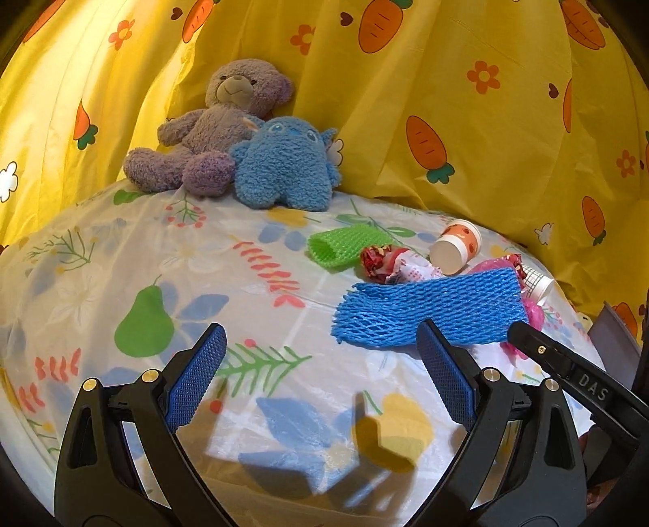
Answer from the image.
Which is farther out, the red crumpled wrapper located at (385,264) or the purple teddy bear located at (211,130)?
the purple teddy bear

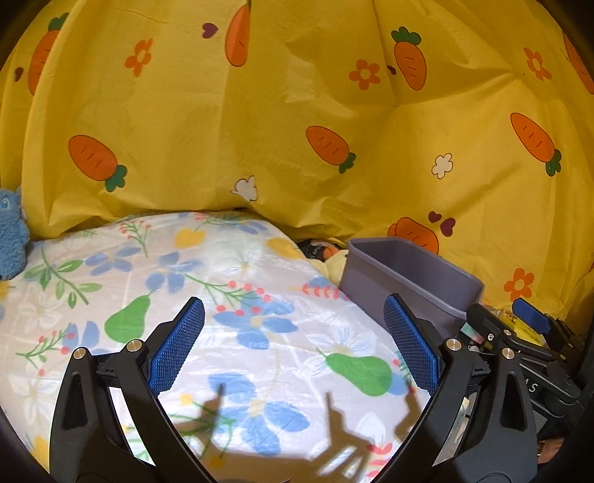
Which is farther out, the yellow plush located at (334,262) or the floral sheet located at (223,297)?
the yellow plush

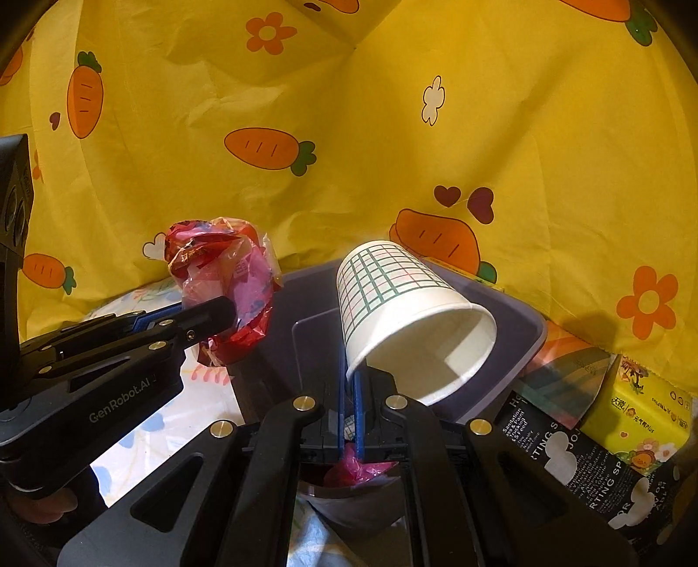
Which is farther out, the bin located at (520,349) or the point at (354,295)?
the bin located at (520,349)

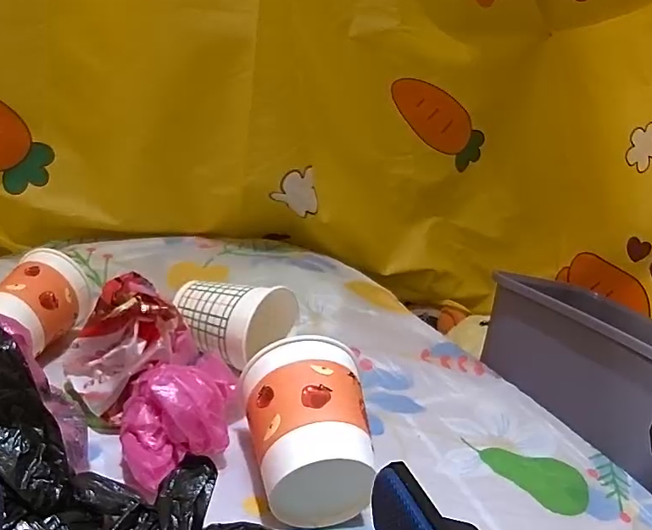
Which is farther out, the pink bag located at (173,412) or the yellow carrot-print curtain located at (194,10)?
the yellow carrot-print curtain

